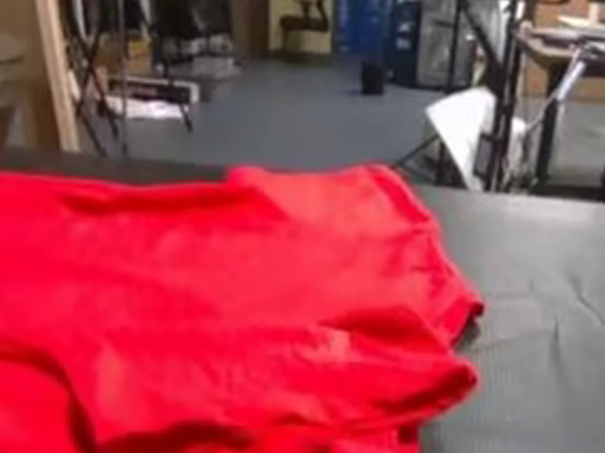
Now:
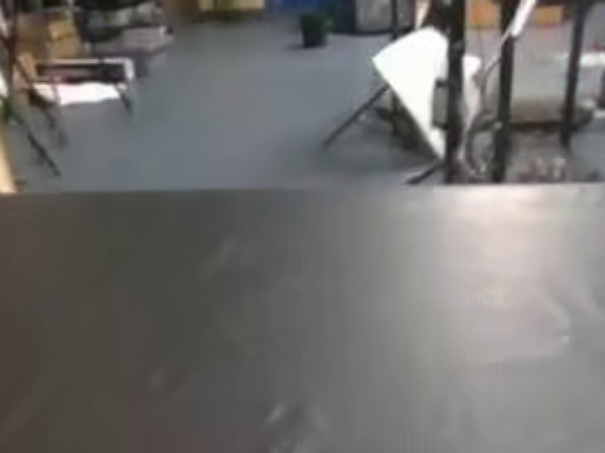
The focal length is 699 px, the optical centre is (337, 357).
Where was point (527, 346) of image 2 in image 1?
[501, 292]
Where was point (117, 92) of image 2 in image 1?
[180, 112]
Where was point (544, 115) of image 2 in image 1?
[584, 181]
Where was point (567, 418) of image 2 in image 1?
[519, 335]
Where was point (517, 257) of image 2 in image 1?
[508, 240]
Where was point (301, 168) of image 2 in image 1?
hidden
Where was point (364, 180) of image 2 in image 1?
hidden
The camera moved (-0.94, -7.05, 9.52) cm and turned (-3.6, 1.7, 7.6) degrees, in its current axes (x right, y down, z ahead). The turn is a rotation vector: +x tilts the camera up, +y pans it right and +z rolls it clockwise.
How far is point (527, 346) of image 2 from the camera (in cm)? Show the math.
Same point in image 1: (501, 292)
Lens distortion: small
With the camera's turn undone = (501, 292) rotated by (3.6, -1.7, -7.6) degrees = (468, 228)
Disparity in y = 228 - 346 = -118 px
Pixels from centre = 228 - 357 = -129 px
Depth = (focal length * move down - pixels from centre * move ahead) / disparity = (699 * (-7.05) - (-129) * 9.52) / (-118) = (-4927.95 - (-1228.08)) / (-118) = -3699.87 / (-118) = 31.4 cm
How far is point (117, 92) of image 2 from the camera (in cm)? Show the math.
Same point in image 1: (180, 112)
Lens distortion: small
With the camera's turn undone = (180, 112) rotated by (3.6, -1.7, -7.6) degrees = (119, 85)
Disparity in y = 85 - 92 = -7 px, too small to triangulate
Depth by eye ~ 422.2 cm
